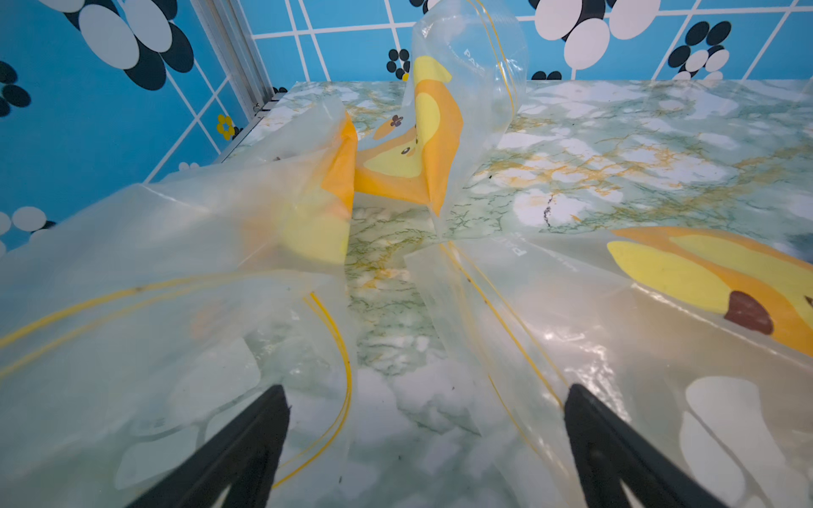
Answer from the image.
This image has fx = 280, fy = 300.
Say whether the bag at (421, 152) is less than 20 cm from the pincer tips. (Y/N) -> Y
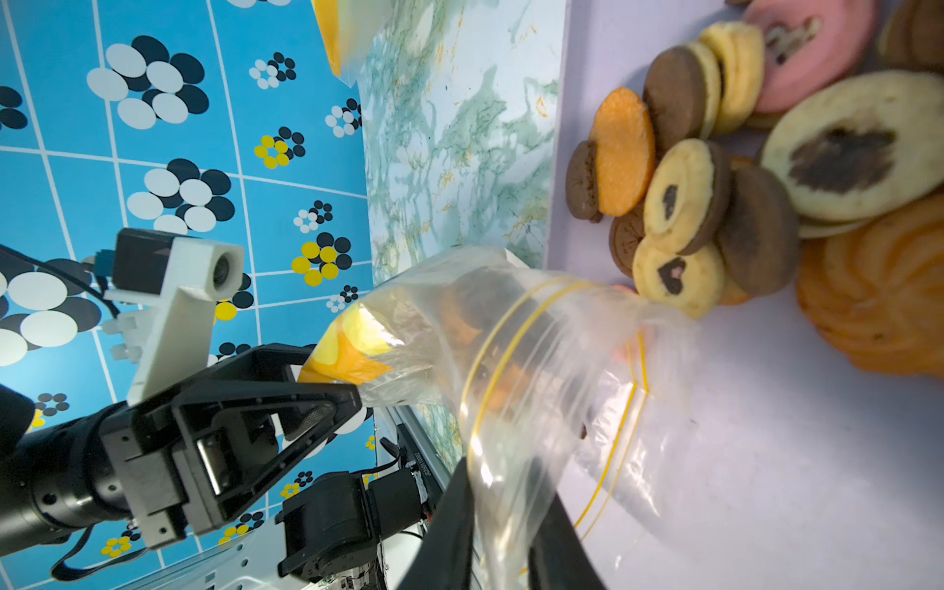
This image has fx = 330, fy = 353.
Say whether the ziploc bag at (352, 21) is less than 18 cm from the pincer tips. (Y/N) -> N
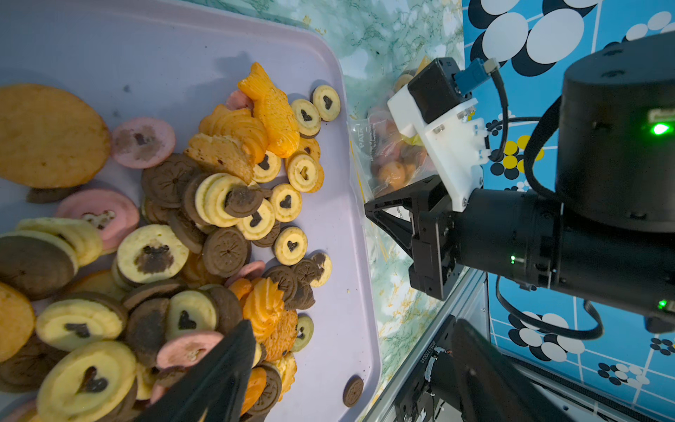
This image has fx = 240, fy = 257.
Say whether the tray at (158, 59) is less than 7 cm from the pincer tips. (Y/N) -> N
